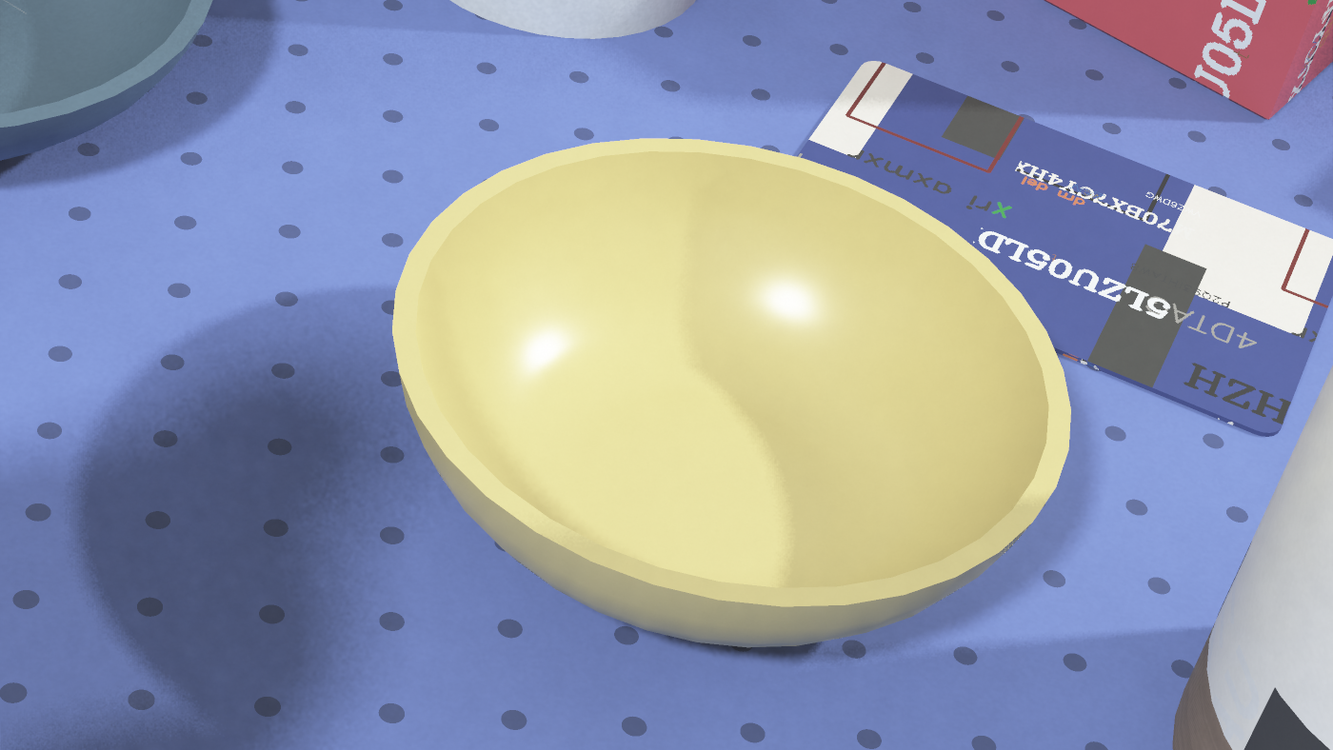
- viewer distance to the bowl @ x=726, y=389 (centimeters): 37.4
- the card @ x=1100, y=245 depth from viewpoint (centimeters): 41.9
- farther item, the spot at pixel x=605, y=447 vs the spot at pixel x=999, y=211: spot at pixel x=999, y=211
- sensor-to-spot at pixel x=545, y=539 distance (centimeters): 31.3
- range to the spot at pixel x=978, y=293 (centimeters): 36.5
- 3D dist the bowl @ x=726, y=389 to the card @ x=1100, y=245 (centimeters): 7.9
